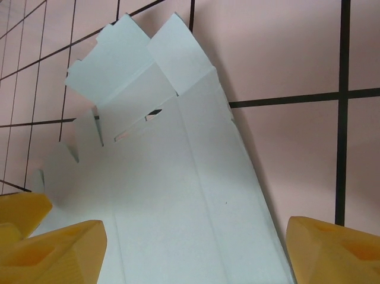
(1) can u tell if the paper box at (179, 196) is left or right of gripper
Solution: left
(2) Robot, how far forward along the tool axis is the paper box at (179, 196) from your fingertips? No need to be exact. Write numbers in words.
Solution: seven centimetres
